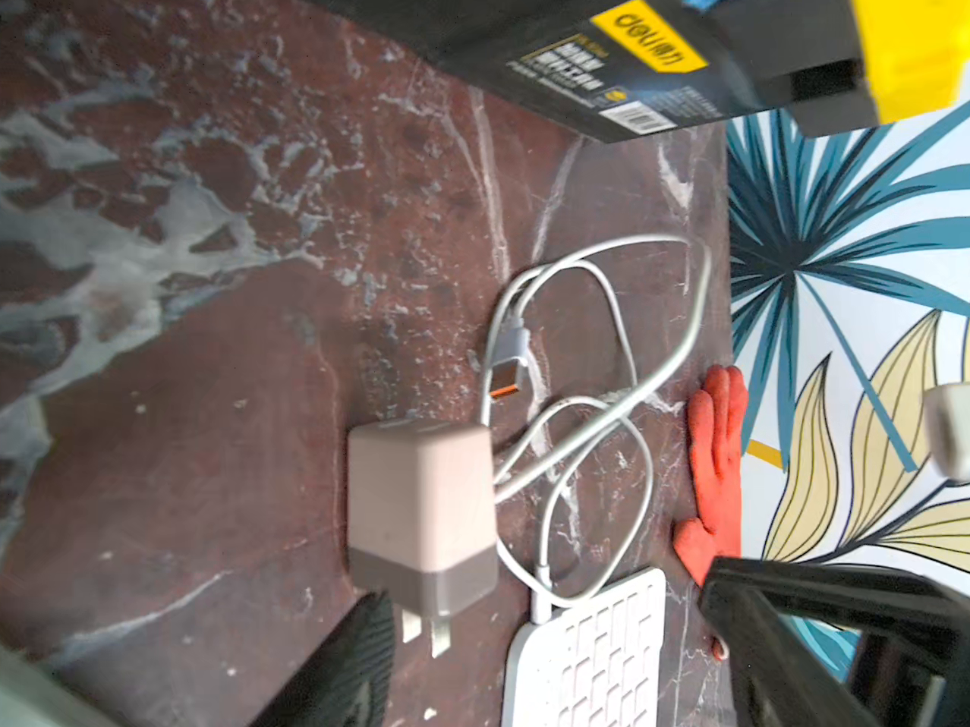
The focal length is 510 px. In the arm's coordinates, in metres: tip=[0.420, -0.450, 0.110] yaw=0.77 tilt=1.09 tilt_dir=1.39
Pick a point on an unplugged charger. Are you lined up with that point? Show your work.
Unplugged charger: pixel (419, 507)
Going straight down, the gripper lands at: (297, 529)
Offset right in the image ≈ 0.011 m
Offset up in the image ≈ 0.009 m
Image right, in the arm's axes = (cos(yaw), sin(yaw)) = (cos(0.77), sin(0.77)) = (0.718, 0.696)
Image up, in the arm's axes = (-sin(yaw), cos(yaw)) = (-0.696, 0.718)
Move = offset right · image right + offset up · image up = 0.011 · (0.718, 0.696) + 0.009 · (-0.696, 0.718) = (0.002, 0.014) m
Target = tip + move = (0.420, -0.450) + (0.002, 0.014) = (0.422, -0.436) m
Length of the move = √(0.002² + 0.014²) = 0.014 m
Lined up (within 0.02 m)? 0.014 < 0.02, so yes
